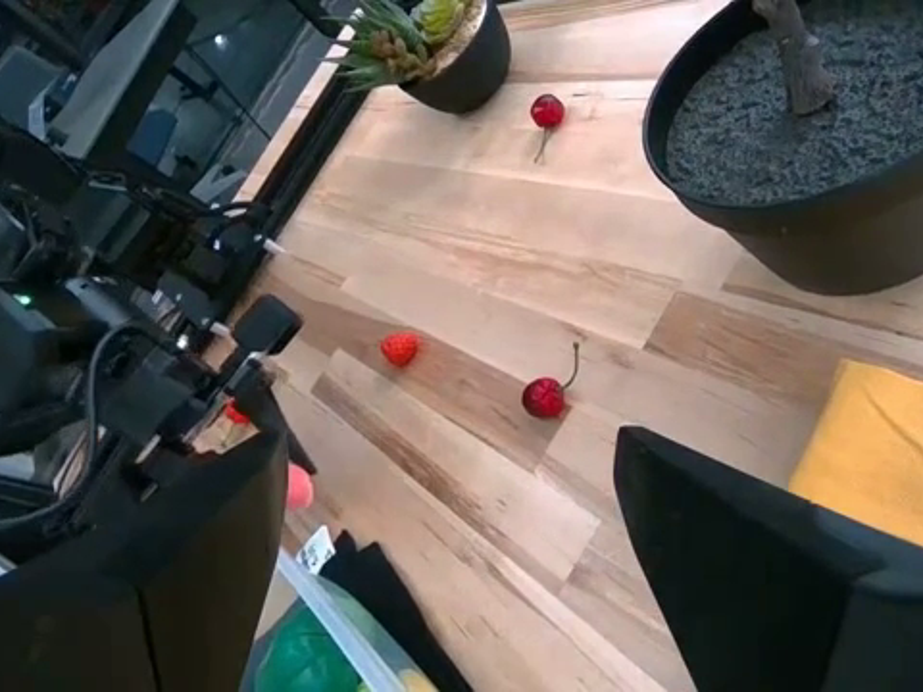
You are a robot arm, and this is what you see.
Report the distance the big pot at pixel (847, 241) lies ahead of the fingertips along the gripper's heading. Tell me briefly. Roughly 0.129 meters ahead of the tips.
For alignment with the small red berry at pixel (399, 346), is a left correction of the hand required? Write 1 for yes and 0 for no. 1
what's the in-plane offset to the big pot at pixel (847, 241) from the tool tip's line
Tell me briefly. That's 0.150 meters to the right and 0.013 meters up.
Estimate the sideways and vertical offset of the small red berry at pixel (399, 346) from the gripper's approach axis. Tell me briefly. Shift 0.014 meters to the left and 0.098 meters down.
